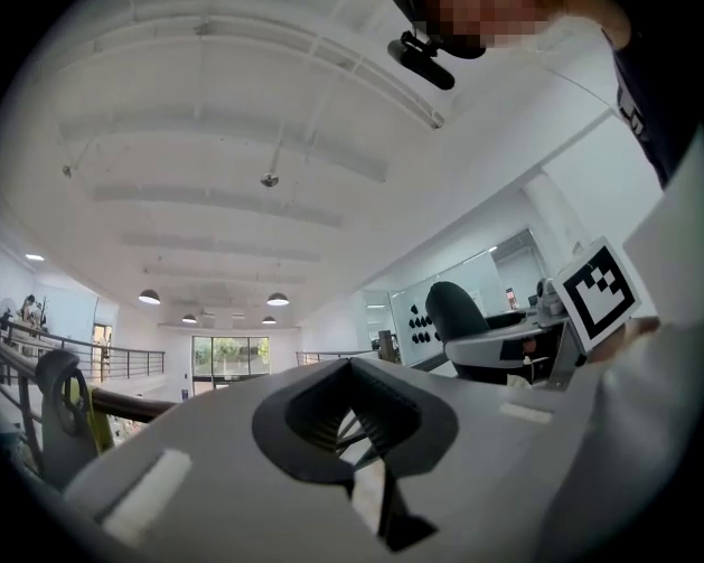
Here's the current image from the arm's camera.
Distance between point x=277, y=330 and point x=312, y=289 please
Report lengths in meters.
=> 2.41 metres
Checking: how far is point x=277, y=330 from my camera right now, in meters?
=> 6.03 metres
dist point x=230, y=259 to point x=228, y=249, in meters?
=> 0.46 metres
